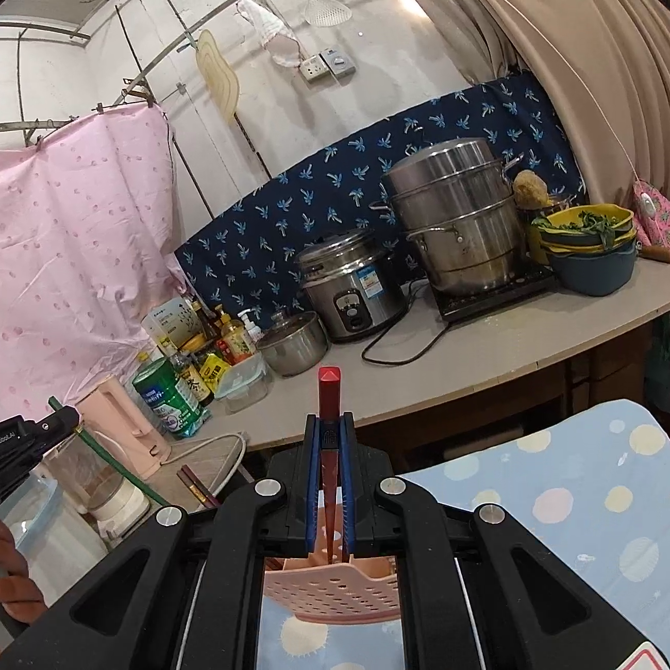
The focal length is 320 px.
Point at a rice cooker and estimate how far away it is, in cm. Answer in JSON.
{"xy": [350, 284], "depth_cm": 75.7}
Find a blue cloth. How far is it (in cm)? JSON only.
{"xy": [238, 261], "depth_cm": 110.0}
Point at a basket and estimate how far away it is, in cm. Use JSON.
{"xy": [355, 591], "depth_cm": 20.9}
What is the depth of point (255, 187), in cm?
105.2
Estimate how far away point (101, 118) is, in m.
0.697
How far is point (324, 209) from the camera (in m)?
0.946
